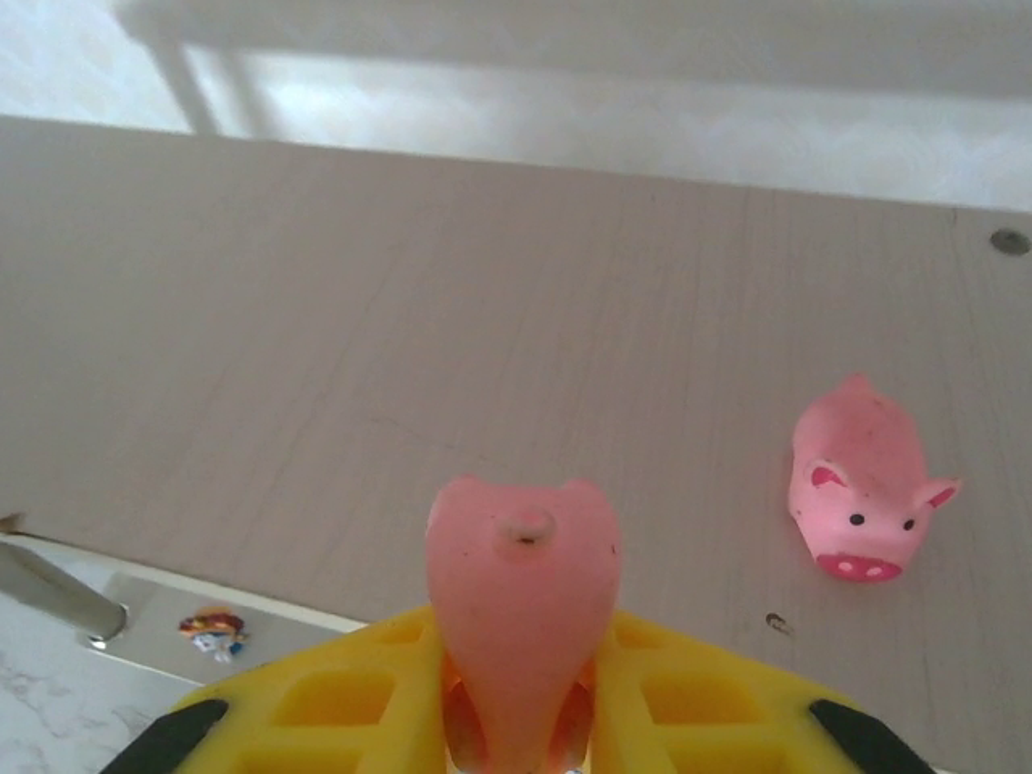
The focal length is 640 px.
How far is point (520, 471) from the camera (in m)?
0.181
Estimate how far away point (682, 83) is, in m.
0.320
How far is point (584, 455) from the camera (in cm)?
18.3
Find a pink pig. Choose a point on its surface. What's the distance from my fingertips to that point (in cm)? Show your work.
Where the fingertips would meet: at (519, 637), depth ≈ 9.3 cm
Pink pig: at (520, 565), depth ≈ 7.8 cm
Forward = object depth − fingertip depth = 7.8 − 9.3 = -1.5 cm
Right of the fingertips ≈ 0.0 cm
Down from the fingertips ≈ -1.5 cm
Total distance = √(forward² + right² + down²) = √((-1.5)² + 0.0² + (-1.5)²) = 2.1 cm
